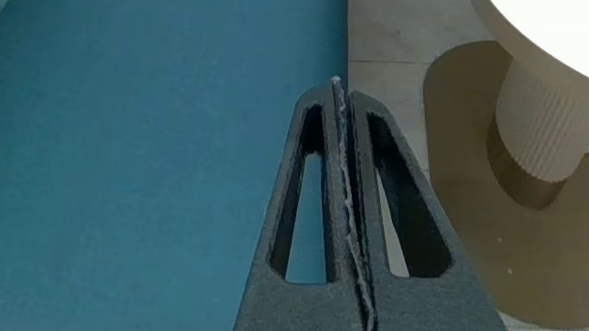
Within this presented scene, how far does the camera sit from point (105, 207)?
660 millimetres

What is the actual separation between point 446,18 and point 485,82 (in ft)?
0.961

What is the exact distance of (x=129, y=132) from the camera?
0.725 metres

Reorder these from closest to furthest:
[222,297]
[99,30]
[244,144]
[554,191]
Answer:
[222,297] < [244,144] < [99,30] < [554,191]

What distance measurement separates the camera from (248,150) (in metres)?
0.707

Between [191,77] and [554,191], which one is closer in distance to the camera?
[191,77]

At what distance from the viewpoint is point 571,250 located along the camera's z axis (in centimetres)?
109.4

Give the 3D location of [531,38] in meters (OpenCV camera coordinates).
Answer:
(0.152, -0.082, 0.379)

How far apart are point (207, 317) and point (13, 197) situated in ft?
0.897

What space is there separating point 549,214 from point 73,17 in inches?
36.00

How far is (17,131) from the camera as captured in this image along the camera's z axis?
732mm

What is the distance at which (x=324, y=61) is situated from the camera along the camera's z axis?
805 millimetres

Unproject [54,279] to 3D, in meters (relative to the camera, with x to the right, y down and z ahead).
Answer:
(-0.245, 0.115, 0.608)

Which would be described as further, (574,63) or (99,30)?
(99,30)

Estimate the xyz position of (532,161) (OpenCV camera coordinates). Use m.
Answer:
(0.418, -0.008, 1.050)

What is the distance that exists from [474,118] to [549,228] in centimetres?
29.0

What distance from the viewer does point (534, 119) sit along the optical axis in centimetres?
98.6

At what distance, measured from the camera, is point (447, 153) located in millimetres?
1237

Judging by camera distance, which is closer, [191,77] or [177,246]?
[177,246]

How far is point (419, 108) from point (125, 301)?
3.058 feet

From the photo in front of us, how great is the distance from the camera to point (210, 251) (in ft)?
2.052

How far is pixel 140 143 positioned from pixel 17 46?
0.280m

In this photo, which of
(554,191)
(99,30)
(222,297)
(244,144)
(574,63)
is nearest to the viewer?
(574,63)
